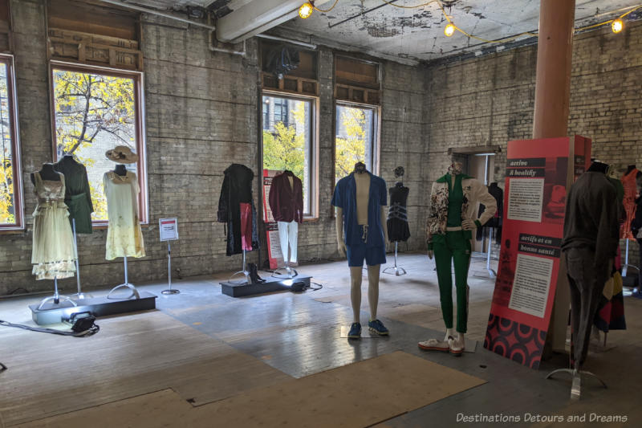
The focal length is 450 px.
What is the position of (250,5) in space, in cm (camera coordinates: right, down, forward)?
(-107, -318, 679)

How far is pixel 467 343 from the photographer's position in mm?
4219

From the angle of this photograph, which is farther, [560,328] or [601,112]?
[601,112]

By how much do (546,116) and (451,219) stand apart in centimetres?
127

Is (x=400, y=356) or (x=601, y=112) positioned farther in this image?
(x=601, y=112)

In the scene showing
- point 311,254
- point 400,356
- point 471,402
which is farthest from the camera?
point 311,254

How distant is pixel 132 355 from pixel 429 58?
881 cm

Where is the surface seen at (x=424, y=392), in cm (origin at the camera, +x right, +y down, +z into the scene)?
(74, 128, 320)

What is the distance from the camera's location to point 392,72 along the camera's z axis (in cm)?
1002

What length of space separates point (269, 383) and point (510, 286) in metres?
2.21

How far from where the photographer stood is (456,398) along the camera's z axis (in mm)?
3119

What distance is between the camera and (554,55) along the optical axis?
3910 millimetres

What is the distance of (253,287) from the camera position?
20.7 feet

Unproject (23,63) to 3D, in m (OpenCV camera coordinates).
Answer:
(-4.02, -2.04, 6.02)

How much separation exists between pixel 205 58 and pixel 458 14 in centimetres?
433

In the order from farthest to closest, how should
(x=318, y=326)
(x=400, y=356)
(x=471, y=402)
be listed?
1. (x=318, y=326)
2. (x=400, y=356)
3. (x=471, y=402)

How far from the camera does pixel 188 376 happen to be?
11.5ft

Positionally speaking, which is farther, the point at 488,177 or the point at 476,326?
the point at 488,177

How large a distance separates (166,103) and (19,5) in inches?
86.3

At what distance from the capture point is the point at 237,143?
7.82 meters

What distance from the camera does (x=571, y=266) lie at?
3117 millimetres

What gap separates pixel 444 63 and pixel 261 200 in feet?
17.9

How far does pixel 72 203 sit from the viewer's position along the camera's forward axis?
5500 millimetres
